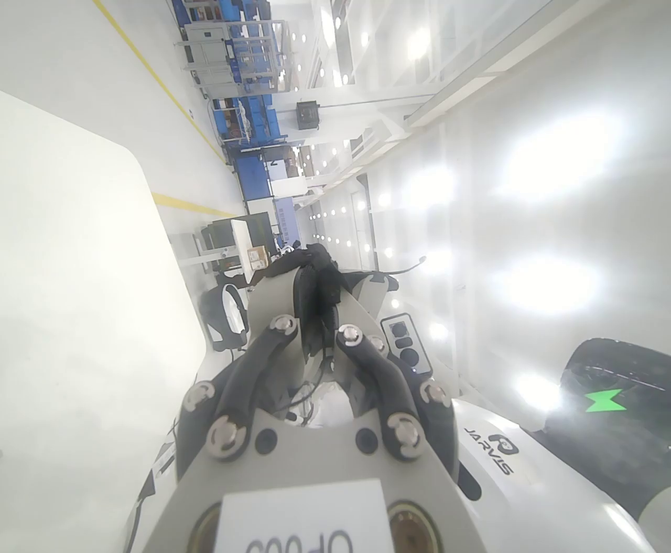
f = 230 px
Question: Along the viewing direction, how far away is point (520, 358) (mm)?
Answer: 3682 mm

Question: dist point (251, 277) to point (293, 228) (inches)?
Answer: 155.6 in

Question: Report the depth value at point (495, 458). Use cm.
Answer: 32.3 cm

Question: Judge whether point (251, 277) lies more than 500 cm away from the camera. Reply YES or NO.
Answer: NO

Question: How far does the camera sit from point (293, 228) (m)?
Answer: 6.131 m

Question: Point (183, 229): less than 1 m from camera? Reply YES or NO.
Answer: NO

